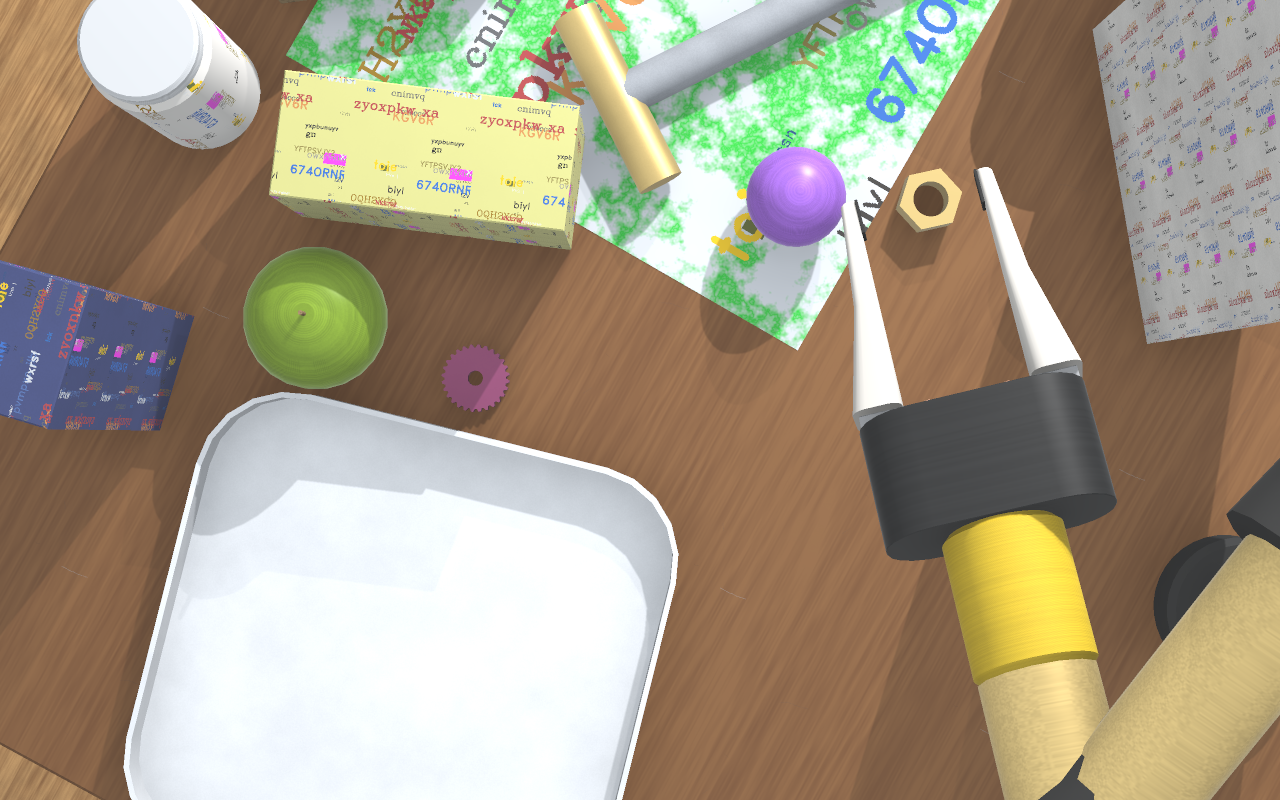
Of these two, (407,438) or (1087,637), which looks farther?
(407,438)

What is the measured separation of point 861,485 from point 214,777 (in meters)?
0.413

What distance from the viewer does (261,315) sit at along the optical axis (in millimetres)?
998

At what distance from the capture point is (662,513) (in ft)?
3.413

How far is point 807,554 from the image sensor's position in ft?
3.488

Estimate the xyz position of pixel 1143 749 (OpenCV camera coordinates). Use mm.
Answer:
(186, 129, 674)

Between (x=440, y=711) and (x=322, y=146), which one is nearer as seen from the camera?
(x=322, y=146)

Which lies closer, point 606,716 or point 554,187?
point 554,187

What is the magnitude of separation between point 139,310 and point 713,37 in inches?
14.02

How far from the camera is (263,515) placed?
1.061 meters

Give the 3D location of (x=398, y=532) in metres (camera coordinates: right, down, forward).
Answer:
(-0.141, 0.077, 1.060)

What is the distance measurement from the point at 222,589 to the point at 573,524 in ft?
0.682

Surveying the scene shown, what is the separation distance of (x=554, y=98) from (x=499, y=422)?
19.3cm

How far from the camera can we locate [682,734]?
41.77 inches

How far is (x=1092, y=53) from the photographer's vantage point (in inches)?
42.08

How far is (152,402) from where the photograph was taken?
1.030 meters

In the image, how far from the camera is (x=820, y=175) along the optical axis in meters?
1.014
